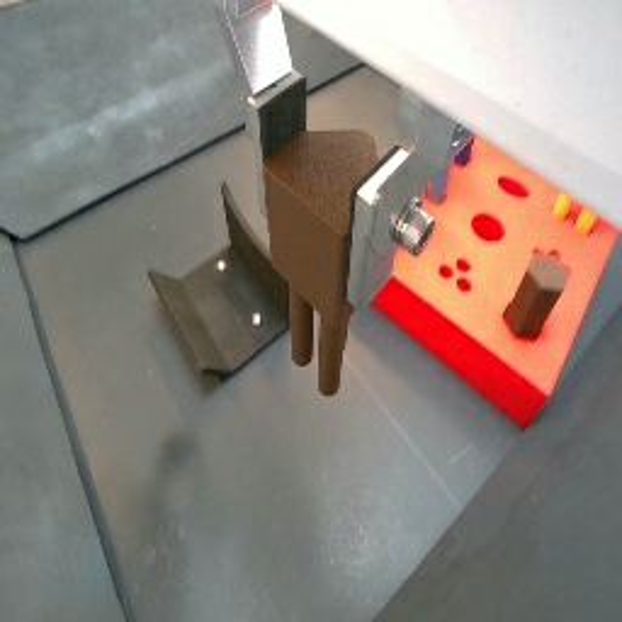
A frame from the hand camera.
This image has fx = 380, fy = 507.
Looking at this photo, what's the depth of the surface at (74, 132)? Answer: 0.503 meters
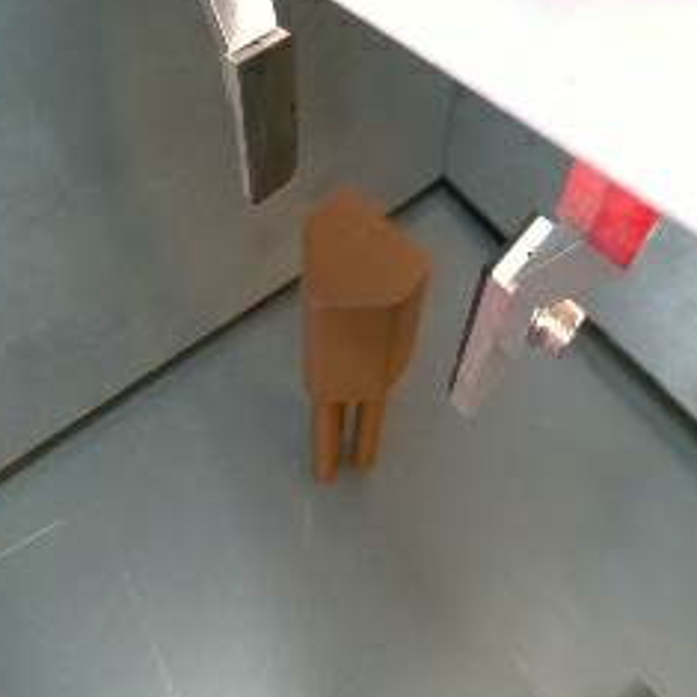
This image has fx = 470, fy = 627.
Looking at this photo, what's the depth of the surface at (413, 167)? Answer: 0.306 meters
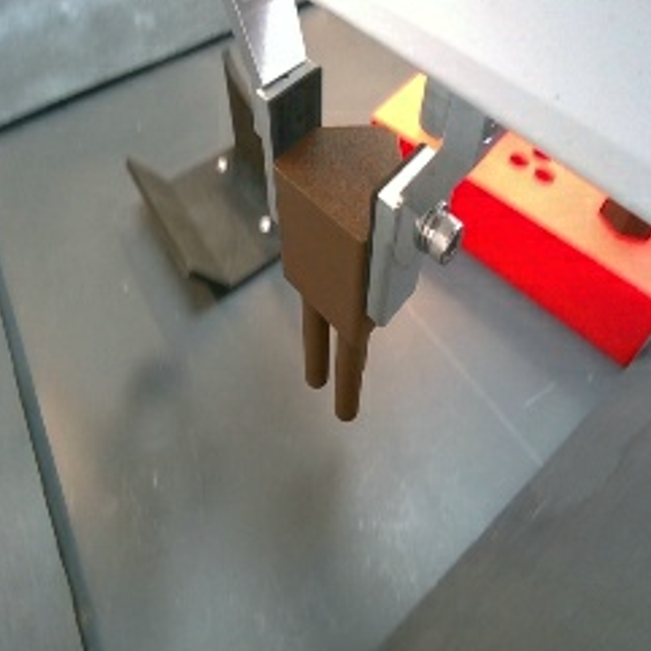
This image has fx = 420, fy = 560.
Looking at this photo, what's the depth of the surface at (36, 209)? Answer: 0.373 meters
